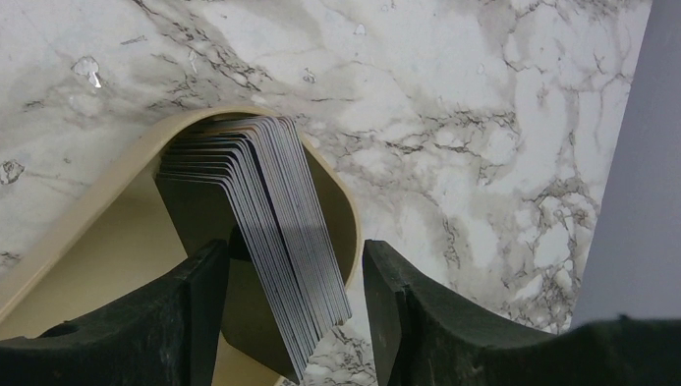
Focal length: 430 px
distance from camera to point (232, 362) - 18.4 cm
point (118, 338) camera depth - 6.5 cm
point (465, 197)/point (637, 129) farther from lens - Point (637, 129)
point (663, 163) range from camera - 41.5 cm
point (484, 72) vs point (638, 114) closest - Point (484, 72)
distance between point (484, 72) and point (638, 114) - 24.8 cm
